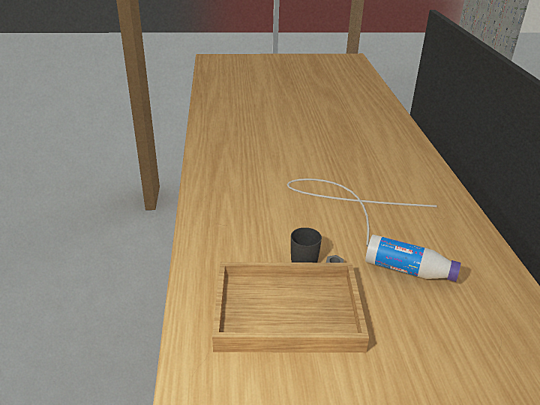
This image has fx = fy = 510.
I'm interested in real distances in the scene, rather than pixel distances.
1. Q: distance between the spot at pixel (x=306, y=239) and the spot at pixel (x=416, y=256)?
168 mm
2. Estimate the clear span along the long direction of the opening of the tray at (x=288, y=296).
181 mm
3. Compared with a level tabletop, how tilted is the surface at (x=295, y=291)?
0 degrees
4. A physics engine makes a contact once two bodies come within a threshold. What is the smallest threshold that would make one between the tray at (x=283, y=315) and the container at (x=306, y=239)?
9 mm
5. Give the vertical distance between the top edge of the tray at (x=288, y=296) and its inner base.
20 mm
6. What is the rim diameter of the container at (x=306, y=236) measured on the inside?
45 mm
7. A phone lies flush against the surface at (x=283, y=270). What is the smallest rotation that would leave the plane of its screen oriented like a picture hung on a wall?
0 degrees
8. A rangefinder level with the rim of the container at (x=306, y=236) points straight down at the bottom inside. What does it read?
48 mm
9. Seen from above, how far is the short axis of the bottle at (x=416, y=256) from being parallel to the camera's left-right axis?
68 degrees
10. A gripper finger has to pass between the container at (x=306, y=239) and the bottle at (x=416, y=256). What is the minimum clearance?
71 mm
